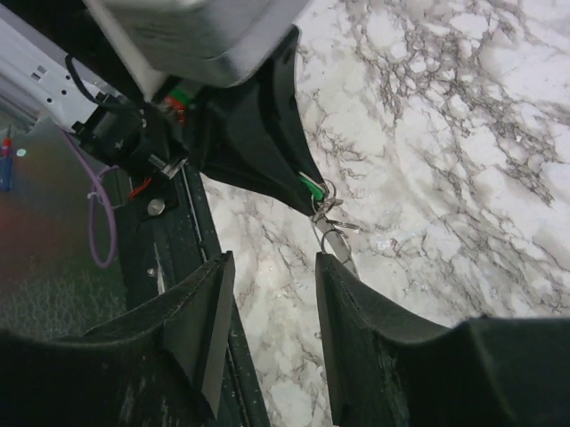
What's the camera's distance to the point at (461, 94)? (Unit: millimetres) about 461 millimetres
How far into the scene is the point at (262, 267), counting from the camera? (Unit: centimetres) about 45.2 centimetres
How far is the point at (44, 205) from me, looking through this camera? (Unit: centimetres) about 61.4 centimetres
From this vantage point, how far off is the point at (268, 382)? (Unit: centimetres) about 39.6 centimetres
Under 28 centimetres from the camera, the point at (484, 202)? no
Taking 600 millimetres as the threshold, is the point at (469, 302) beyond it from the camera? no
